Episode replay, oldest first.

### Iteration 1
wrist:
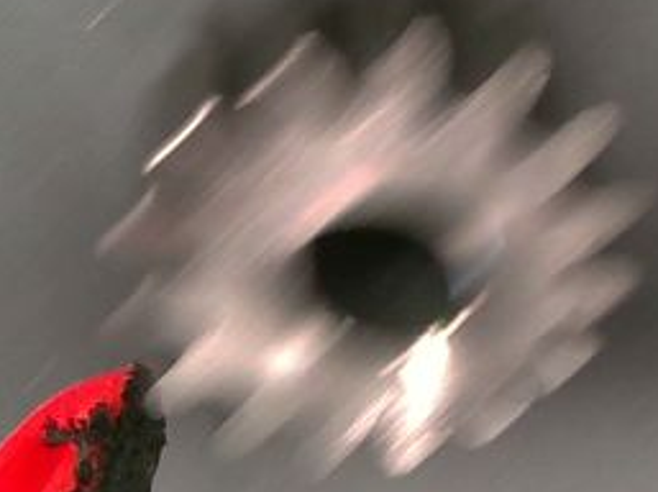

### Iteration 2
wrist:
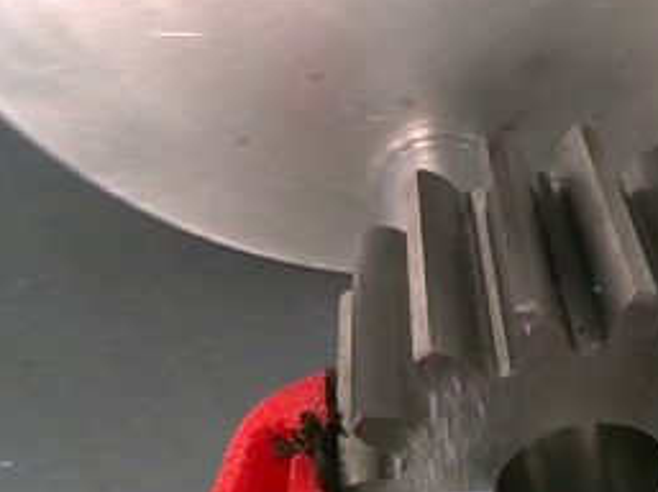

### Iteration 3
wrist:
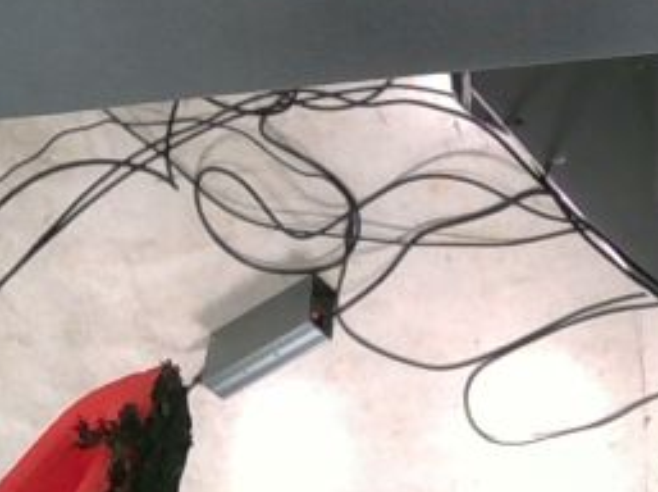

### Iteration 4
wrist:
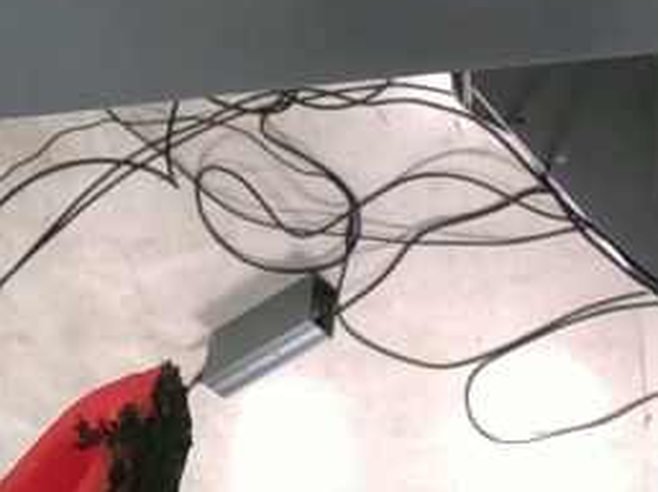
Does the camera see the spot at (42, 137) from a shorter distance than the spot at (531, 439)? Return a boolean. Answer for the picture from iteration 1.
True
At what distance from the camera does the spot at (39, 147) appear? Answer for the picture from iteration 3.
The camera is separated from the spot at (39, 147) by 1.318 m.
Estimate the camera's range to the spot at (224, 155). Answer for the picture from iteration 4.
The spot at (224, 155) appears at a camera distance of 1.346 m.
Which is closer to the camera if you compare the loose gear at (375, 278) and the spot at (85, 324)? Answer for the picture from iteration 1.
Between the spot at (85, 324) and the loose gear at (375, 278), the nearer to the camera turns out to be the loose gear at (375, 278).
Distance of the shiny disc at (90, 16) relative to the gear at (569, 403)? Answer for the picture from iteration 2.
The straight-line distance between the gear at (569, 403) and the shiny disc at (90, 16) is 0.068 m.
